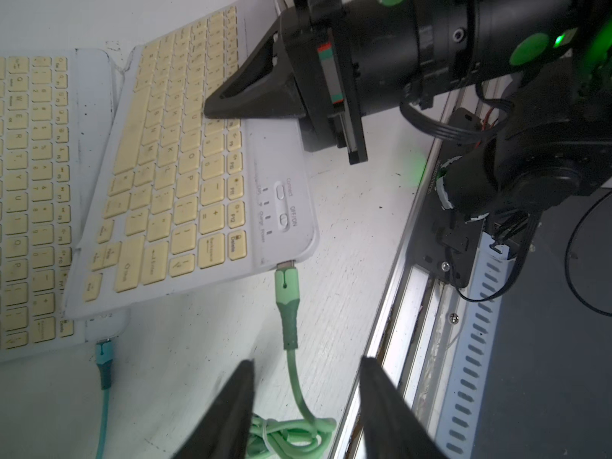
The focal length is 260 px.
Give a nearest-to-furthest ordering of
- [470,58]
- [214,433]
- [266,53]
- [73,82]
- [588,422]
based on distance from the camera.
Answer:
[214,433]
[470,58]
[266,53]
[73,82]
[588,422]

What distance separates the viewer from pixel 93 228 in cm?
17.0

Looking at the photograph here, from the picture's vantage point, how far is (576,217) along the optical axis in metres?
0.318

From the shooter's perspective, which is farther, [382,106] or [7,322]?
[7,322]

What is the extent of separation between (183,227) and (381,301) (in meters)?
0.194

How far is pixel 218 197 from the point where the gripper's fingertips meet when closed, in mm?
96

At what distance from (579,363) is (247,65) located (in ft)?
1.401

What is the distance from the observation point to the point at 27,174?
212 mm

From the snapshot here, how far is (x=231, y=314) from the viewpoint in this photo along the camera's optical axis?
0.740 feet

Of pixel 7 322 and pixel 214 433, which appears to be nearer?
pixel 214 433

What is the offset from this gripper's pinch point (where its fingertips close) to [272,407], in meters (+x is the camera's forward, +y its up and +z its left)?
(0.123, -0.091, 0.030)

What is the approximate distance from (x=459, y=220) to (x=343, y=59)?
8.80 inches

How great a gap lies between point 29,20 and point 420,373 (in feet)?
1.573

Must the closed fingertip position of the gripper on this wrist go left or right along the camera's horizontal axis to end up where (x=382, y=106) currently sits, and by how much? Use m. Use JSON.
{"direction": "right", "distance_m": 0.042}

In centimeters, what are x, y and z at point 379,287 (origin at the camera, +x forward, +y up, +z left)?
(25.7, -5.4, -7.3)

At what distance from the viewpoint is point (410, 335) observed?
0.831 ft

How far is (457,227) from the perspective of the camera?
0.888 ft

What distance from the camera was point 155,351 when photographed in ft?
0.689

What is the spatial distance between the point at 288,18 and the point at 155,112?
143 mm

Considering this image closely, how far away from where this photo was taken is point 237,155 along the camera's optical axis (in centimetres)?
15.0

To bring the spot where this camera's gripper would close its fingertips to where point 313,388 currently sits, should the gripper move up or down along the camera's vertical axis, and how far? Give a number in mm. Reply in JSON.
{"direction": "down", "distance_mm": 81}

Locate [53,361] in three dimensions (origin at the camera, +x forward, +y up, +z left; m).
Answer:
(0.197, -0.092, 0.189)

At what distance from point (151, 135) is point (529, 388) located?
1.361 feet

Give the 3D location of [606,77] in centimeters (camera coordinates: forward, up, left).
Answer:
(12.6, 7.2, -15.2)

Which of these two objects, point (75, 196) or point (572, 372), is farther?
point (572, 372)

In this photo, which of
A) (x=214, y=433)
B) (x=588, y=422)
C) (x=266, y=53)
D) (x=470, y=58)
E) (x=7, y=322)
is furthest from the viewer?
(x=588, y=422)

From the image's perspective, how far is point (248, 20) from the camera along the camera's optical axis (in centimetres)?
20.8
